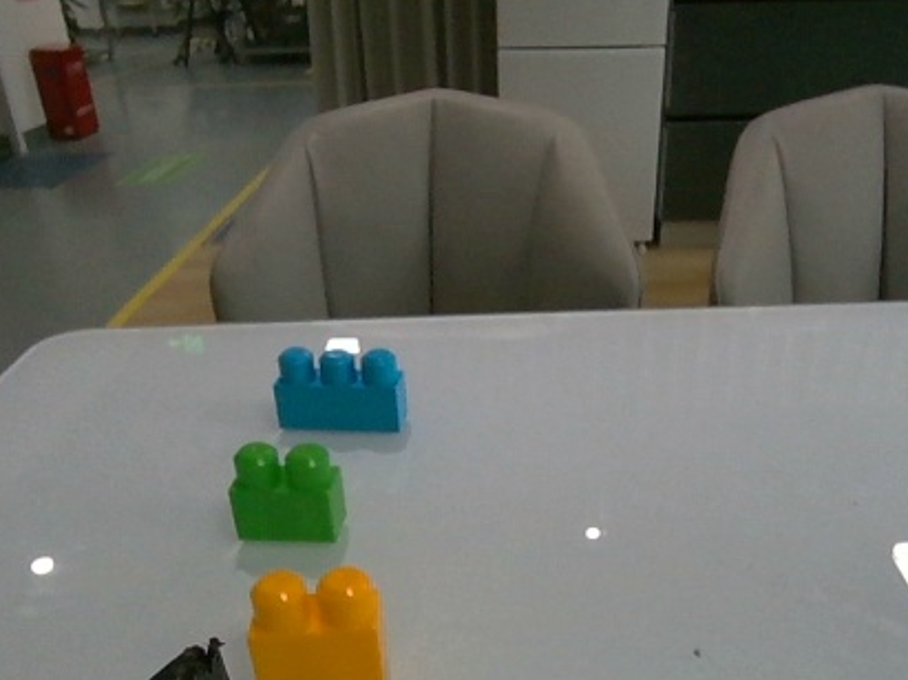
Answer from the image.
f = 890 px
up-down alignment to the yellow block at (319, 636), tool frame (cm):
22.2 down
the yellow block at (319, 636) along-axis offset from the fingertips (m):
0.245
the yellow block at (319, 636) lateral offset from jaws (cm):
8.6 left
